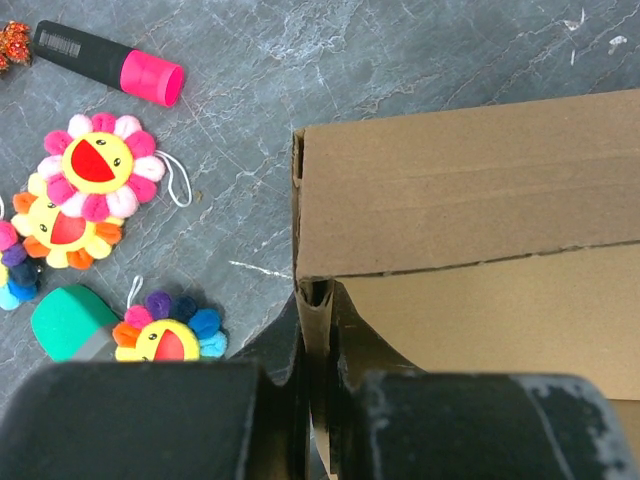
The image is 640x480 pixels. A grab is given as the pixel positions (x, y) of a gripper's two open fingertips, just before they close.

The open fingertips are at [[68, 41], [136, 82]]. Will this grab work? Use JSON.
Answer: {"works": false, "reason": "too_narrow"}

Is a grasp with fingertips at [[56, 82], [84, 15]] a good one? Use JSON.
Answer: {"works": true}

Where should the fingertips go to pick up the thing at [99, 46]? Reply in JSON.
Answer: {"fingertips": [[97, 101], [122, 27]]}

